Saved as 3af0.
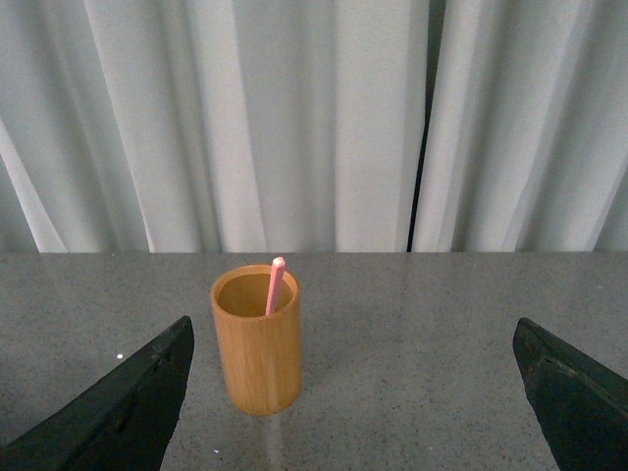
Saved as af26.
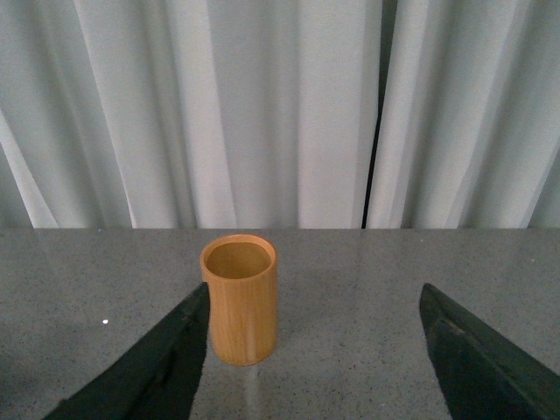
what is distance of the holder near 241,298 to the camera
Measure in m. The depth is 0.338m.
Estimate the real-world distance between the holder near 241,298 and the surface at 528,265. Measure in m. They're about 0.495m apart.
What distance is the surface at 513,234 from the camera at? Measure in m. Around 0.639m.
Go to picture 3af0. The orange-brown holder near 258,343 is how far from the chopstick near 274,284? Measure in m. approx 0.082m
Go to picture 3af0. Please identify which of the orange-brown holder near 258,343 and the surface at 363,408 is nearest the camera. The orange-brown holder near 258,343 is in front.
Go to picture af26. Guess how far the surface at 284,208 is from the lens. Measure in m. Its depth is about 0.691m.
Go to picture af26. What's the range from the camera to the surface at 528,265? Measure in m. Looks like 0.561m.
